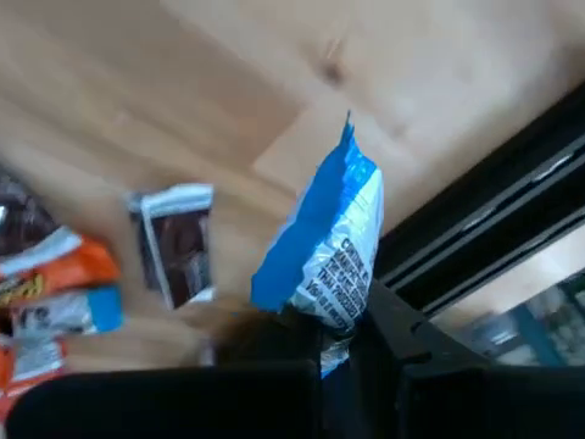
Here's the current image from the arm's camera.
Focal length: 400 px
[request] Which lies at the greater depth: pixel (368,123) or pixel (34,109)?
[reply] Pixel (368,123)
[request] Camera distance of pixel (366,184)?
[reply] About 7.0 cm
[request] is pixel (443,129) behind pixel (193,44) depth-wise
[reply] Yep
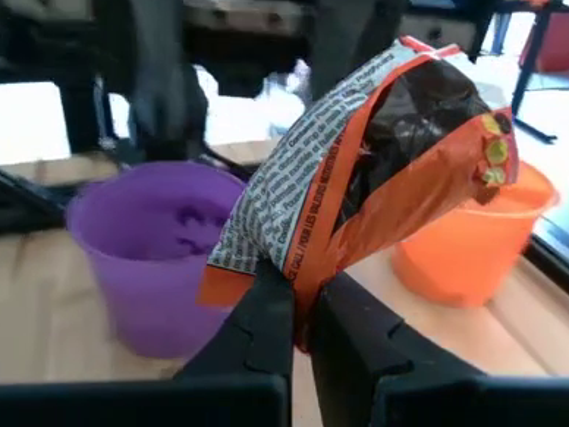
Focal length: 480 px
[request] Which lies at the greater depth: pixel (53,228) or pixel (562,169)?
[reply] Pixel (562,169)
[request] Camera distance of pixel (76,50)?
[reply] About 18.1 cm
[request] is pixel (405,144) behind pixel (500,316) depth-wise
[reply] Nope
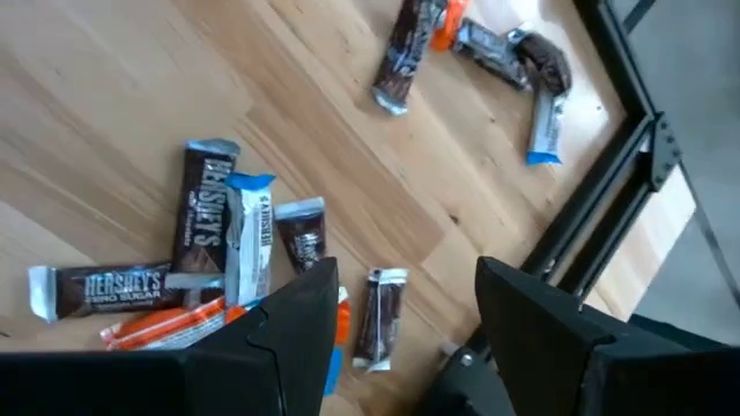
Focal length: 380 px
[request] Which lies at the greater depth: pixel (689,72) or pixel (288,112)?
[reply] Pixel (689,72)
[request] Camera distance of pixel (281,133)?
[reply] About 24.1 cm
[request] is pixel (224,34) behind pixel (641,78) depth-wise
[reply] Nope
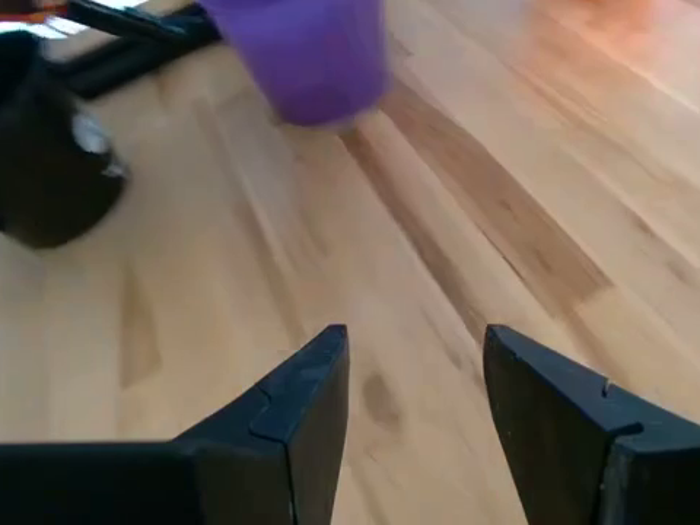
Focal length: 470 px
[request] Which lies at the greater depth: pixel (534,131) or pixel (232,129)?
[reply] Pixel (232,129)
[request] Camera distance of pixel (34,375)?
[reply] About 34.4 cm
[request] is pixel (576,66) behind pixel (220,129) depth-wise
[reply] Nope
